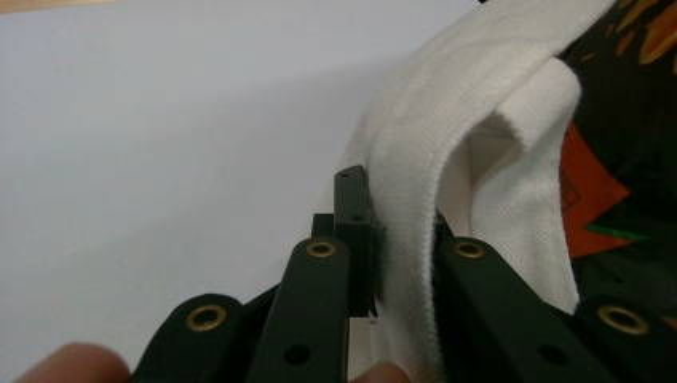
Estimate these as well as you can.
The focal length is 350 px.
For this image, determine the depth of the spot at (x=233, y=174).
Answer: 174 millimeters
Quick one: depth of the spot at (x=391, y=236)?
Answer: 91 millimeters
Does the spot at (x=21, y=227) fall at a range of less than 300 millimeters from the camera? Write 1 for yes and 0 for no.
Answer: 1
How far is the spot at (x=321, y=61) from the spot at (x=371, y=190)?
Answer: 152 millimeters
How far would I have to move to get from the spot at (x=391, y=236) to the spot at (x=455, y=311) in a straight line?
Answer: 27 millimeters
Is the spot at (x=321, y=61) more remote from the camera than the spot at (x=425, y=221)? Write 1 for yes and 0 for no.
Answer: 1
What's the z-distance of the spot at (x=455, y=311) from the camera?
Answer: 69 millimeters
